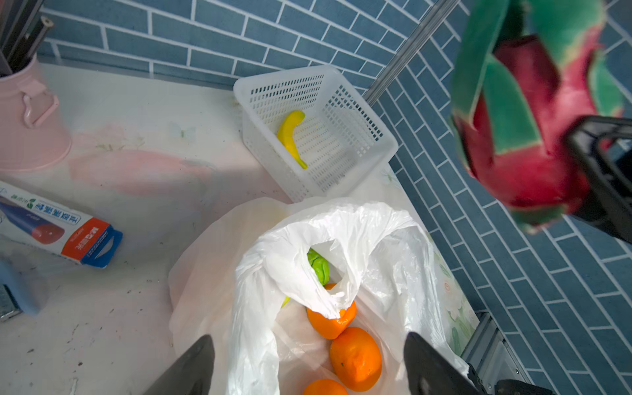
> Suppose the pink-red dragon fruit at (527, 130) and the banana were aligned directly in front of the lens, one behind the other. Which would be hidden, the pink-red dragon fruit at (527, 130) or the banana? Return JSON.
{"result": "the banana"}
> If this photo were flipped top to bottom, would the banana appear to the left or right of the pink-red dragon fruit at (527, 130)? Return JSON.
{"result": "left"}
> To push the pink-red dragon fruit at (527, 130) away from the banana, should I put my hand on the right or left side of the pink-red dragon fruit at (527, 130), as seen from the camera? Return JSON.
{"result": "left"}
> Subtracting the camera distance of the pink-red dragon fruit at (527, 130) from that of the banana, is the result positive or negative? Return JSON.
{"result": "positive"}
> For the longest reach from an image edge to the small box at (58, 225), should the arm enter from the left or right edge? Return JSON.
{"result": "right"}
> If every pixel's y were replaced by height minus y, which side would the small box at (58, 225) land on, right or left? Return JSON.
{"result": "left"}
